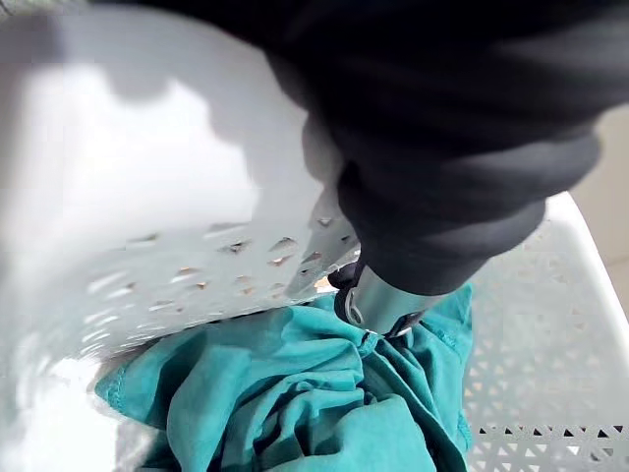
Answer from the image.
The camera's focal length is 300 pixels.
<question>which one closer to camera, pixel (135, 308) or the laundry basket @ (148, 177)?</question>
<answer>The laundry basket @ (148, 177)</answer>
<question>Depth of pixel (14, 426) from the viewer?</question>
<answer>9.2 centimeters</answer>
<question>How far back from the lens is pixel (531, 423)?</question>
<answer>20.0 centimeters</answer>
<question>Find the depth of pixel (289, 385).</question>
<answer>13.7 centimeters</answer>
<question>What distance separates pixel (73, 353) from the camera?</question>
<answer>10.9 centimeters</answer>
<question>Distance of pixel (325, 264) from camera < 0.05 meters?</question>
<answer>No</answer>
